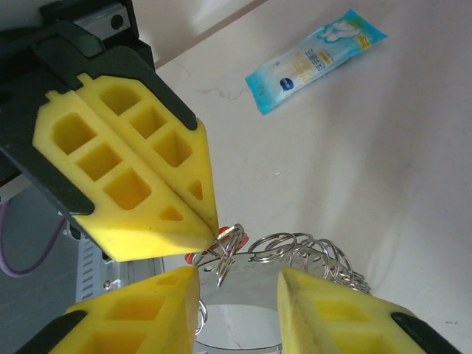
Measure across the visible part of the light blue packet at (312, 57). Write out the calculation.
Actual size: about 17.3 cm
Edge pixels: (254, 95), (367, 23)
Apparent size = sqrt((367 - 254)^2 + (95 - 23)^2) = 134 px
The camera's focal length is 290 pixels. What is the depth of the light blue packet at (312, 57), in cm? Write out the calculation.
Depth = focal length * actual size / apparent size = 290 * 17.3 / 134 = 37.4 cm
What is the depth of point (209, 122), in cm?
42.7
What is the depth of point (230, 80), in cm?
45.6
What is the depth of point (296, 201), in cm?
30.6
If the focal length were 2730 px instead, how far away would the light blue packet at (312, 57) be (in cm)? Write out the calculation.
Depth = focal length * actual size / apparent size = 2730 * 17.3 / 134 = 352.5 cm
